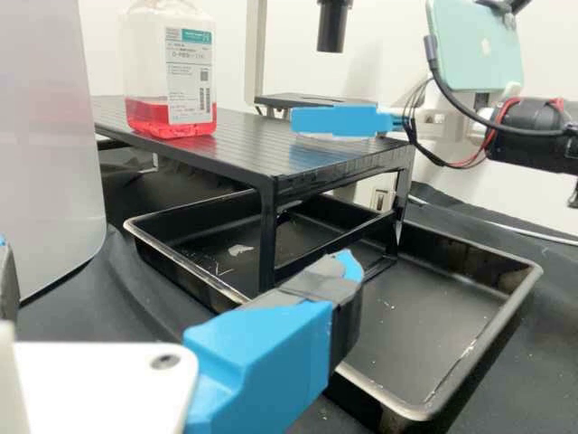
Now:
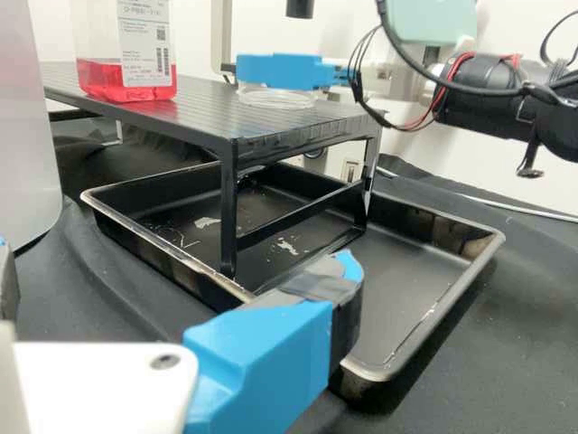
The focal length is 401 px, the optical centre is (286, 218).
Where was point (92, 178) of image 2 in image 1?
[132, 206]
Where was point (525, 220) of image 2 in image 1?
[562, 251]
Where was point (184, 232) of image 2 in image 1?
[218, 260]
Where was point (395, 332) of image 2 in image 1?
[431, 367]
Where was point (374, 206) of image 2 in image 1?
[405, 235]
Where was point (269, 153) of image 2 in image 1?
[307, 188]
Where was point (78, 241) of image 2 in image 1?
[121, 269]
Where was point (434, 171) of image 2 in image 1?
[465, 199]
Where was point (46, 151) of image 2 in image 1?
[93, 181]
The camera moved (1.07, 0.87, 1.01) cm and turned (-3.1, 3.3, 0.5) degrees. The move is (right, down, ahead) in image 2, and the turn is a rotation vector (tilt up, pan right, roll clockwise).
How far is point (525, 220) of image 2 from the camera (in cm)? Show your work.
Match in image 1: (562, 251)
Lens distortion: too large to triangulate
Estimated depth ≈ 60.9 cm
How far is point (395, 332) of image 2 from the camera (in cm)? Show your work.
Match in image 1: (431, 367)
Lens distortion: small
Corrected for the turn = (431, 367) rotated by (3.1, -3.3, -0.5) degrees = (404, 339)
Disparity in x = 404 − 395 = 9 px, too small to triangulate
Estimated depth ≈ 35.8 cm
